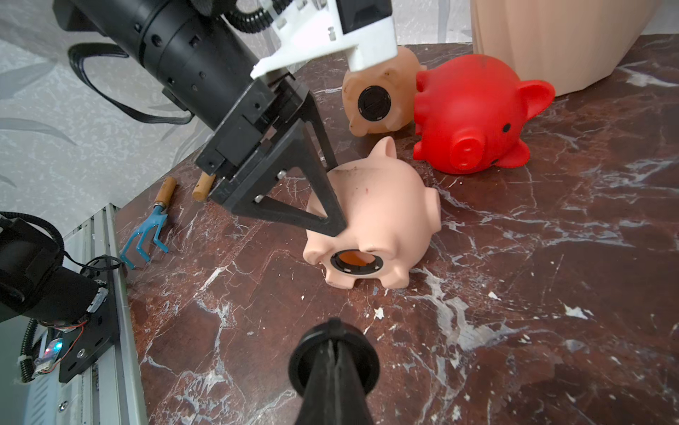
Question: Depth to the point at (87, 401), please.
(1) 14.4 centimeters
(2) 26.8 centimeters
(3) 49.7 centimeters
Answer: (2)

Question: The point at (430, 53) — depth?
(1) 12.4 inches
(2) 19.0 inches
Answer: (2)

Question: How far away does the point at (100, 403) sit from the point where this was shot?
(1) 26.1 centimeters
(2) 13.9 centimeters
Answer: (1)

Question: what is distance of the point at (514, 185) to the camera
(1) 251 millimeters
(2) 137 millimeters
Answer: (1)

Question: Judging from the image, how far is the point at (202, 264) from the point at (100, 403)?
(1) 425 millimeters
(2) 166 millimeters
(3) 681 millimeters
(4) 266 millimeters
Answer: (2)

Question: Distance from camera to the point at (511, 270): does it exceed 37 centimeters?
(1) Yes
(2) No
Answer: (2)

